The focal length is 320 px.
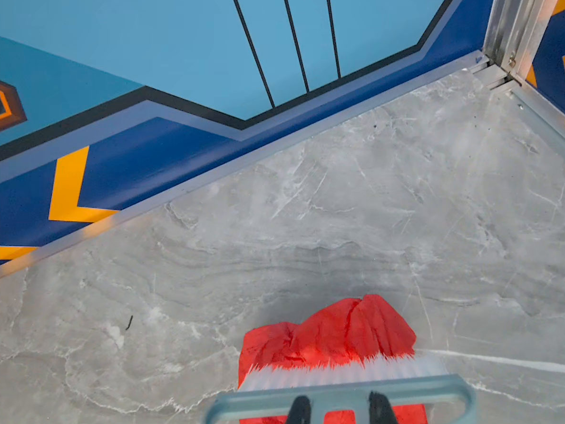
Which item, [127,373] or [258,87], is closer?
[127,373]

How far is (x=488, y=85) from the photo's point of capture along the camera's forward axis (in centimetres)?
29.6

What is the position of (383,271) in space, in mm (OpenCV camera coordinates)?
(75, 42, 228)

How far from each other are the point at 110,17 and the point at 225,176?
13.2 cm

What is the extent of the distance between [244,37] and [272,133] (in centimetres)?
9.0

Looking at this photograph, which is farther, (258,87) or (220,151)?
(220,151)

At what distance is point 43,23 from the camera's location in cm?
24.2

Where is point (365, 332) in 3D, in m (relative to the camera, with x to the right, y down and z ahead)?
(0.049, 0.066, 0.179)

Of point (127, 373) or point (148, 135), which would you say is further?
point (148, 135)

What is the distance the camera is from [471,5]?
0.310 m

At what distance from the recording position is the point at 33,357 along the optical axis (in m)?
0.278

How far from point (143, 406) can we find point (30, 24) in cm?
24.3

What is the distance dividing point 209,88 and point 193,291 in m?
0.162

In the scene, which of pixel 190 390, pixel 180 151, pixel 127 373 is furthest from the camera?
pixel 180 151

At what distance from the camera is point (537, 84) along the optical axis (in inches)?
12.92

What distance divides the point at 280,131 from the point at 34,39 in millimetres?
188

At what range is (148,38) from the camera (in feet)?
0.863

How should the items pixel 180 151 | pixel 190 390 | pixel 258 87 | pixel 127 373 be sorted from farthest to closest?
pixel 180 151 → pixel 258 87 → pixel 127 373 → pixel 190 390

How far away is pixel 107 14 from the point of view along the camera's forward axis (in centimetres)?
24.7

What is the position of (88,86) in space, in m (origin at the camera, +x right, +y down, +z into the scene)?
(-0.141, -0.087, 0.276)

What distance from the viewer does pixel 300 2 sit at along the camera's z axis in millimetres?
270

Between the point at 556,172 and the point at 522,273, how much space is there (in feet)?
0.305

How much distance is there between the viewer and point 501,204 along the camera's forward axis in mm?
227
